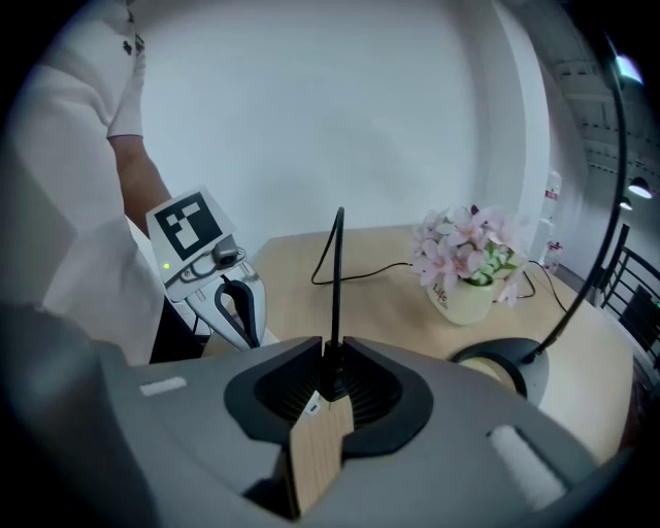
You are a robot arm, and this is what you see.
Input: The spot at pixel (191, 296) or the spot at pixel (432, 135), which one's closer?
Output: spot at pixel (191, 296)
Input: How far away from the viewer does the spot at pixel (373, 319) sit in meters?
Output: 0.267
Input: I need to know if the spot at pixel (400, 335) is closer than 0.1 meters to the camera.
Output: No.
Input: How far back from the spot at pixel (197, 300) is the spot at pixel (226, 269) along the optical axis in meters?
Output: 0.029
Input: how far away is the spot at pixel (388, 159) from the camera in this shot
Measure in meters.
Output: 0.556
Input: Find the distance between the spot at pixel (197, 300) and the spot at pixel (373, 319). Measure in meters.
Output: 0.266
